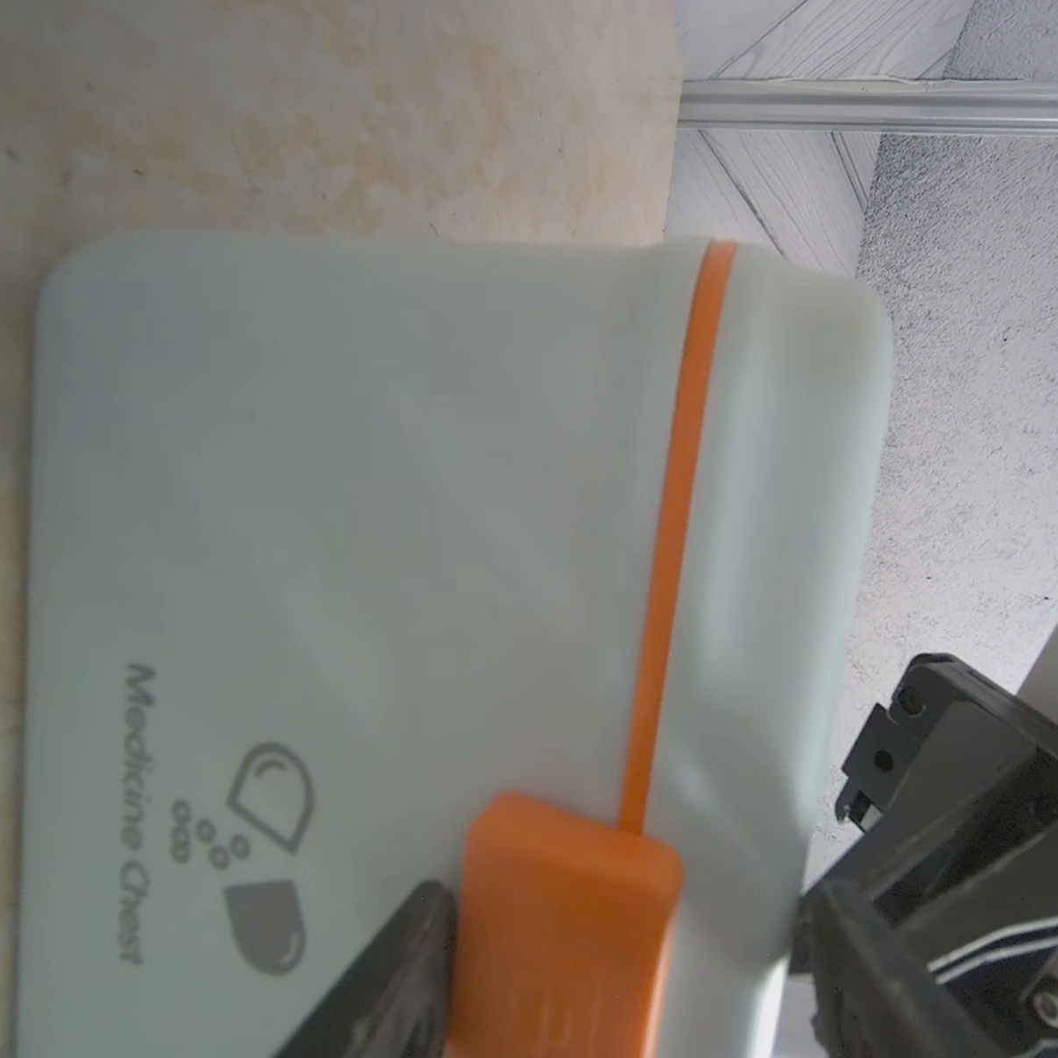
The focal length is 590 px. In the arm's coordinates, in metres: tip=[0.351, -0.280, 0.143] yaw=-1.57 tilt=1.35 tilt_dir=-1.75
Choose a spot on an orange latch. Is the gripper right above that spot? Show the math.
Orange latch: pixel (569, 923)
Where the gripper would land: (207, 785)
Offset right in the image: about -0.012 m (measured parallel to the ground, though from here the point appears right of the landing spot)
Offset up in the image: about 0.015 m (measured parallel to the ground, though from here the point appears below the landing spot)
Image right, in the arm's axes = (cos(yaw), sin(yaw)) = (cos(-1.57), sin(-1.57)) = (0.001, -1.000)
Image up, in the arm's axes = (-sin(yaw), cos(yaw)) = (1.000, 0.001)
Move = offset right * image right + offset up * image up = -0.012 * (0.001, -1.000) + 0.015 * (1.000, 0.001) = (0.015, 0.012) m
Target = tip + move = (0.351, -0.280) + (0.015, 0.012) = (0.366, -0.268) m
Length of the move = sqrt(0.015^2 + 0.012^2) = 0.019 m
Lined up (within 0.02 m)? 0.019 < 0.02, so yes
